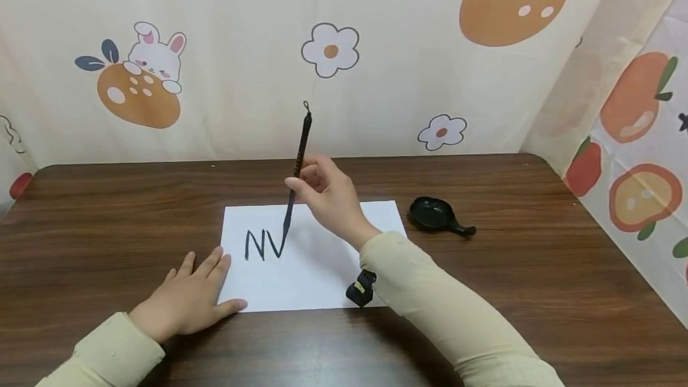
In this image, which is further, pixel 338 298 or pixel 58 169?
pixel 58 169

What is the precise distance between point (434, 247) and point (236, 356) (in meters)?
0.34

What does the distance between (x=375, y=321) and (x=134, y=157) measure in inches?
21.49

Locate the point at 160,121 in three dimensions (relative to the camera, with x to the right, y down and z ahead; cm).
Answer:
(-31.5, -13.9, 58.0)

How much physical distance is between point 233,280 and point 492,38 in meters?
0.56

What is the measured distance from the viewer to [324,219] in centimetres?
44.6

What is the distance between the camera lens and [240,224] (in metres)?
0.57

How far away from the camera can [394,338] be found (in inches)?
18.29

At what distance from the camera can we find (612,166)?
61.6 centimetres

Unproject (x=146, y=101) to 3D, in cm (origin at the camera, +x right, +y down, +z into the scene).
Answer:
(-32.4, -16.9, 55.2)

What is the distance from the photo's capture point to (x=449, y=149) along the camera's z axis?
0.75 meters

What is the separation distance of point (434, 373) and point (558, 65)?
0.56 meters

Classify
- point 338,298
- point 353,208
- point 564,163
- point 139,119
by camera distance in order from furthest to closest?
1. point 564,163
2. point 139,119
3. point 338,298
4. point 353,208

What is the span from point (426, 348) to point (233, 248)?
306 mm

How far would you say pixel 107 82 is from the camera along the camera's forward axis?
520mm

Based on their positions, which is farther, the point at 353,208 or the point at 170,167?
the point at 170,167

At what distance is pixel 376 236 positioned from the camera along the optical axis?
0.43m

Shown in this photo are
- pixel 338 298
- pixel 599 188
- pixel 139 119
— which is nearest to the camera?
pixel 338 298

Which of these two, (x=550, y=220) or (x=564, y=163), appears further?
(x=564, y=163)

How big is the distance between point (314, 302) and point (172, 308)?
7.61 inches

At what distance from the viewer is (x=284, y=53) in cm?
53.6

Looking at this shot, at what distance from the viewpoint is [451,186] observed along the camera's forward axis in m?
0.68

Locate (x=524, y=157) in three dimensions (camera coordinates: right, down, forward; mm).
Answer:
(355, -79, 771)
